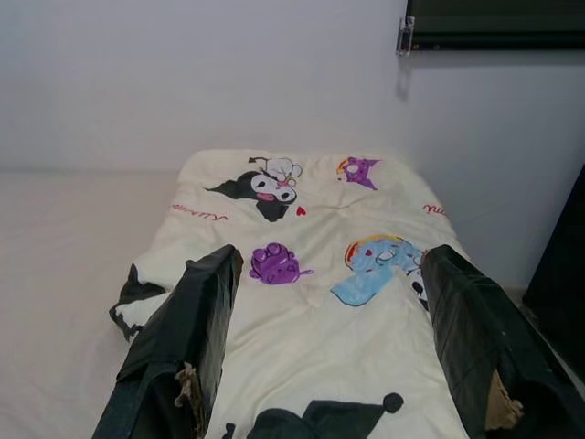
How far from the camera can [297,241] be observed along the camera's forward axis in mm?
685

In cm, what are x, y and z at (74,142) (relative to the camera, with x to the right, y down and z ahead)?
(-58.4, -19.6, 96.9)

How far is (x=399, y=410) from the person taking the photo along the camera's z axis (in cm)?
34.0

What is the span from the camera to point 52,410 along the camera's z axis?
461 millimetres

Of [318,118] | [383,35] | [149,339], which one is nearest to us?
[149,339]

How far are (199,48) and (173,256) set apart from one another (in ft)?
1.684

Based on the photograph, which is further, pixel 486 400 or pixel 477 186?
pixel 477 186

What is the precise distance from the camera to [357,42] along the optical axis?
2.753ft

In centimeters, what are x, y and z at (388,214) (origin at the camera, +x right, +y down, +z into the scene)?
(19.5, -0.4, 77.7)

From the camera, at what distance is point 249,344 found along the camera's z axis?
1.435 feet

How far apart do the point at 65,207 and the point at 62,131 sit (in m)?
0.234

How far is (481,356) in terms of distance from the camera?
71 millimetres

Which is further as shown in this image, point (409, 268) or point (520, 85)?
point (520, 85)

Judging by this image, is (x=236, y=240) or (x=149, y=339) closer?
(x=149, y=339)

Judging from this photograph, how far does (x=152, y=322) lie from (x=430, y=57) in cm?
92.8

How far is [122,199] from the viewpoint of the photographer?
884 millimetres

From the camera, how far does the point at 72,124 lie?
0.944 m

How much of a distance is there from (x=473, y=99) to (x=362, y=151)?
286mm

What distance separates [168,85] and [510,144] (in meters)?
0.857

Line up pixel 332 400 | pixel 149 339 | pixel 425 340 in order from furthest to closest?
pixel 425 340
pixel 332 400
pixel 149 339

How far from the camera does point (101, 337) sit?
549 mm

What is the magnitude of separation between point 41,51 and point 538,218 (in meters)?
1.345

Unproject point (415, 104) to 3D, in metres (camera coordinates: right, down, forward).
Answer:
(0.291, -0.270, 0.892)
